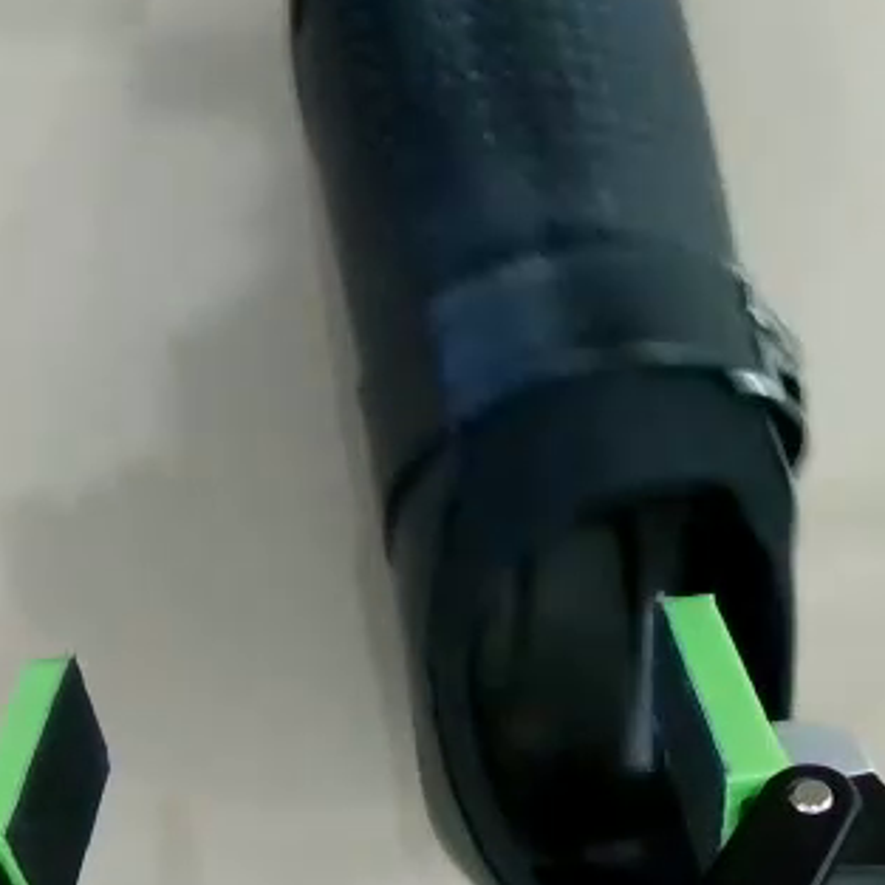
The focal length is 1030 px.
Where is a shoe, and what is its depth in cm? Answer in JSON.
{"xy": [532, 204], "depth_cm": 16.0}
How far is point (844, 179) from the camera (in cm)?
23.9
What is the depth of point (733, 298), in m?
0.16
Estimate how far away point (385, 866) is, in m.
0.26
